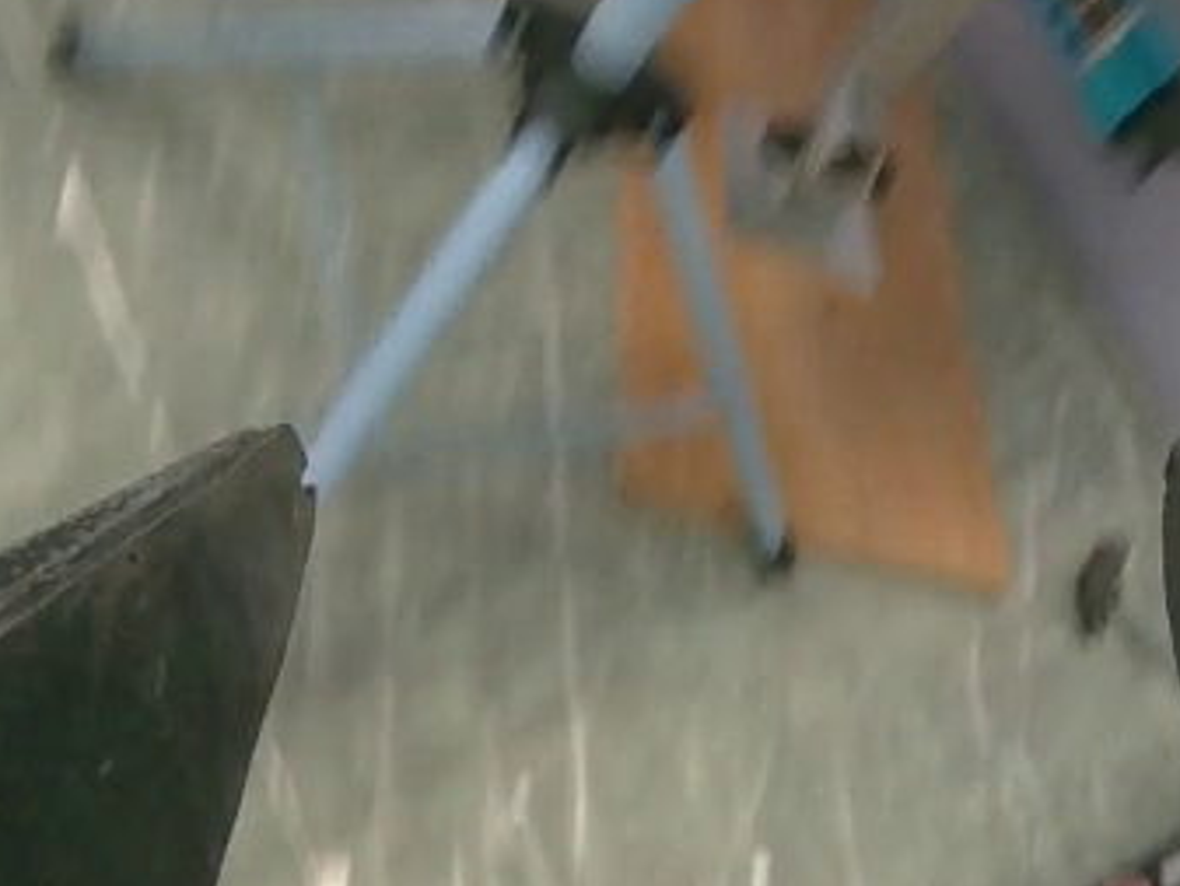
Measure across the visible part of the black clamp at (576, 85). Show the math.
Real size ≈ 5.4 cm
Opposite edges: (502, 18), (642, 145)
Size in pixels = √((642 − 502)² + (145 − 18)²) = 189 px
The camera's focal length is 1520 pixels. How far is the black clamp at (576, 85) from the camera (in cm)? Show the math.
Depth = focal length × real size ÷ size in pixels = 1520 × 5.4 ÷ 189 = 43.4 cm
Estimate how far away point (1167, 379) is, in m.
1.003
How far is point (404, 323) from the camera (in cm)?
42.2
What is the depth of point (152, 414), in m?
0.574
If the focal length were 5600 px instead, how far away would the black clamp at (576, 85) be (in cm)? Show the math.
Depth = focal length × real size ÷ size in pixels = 5600 × 5.4 ÷ 189 = 160.0 cm
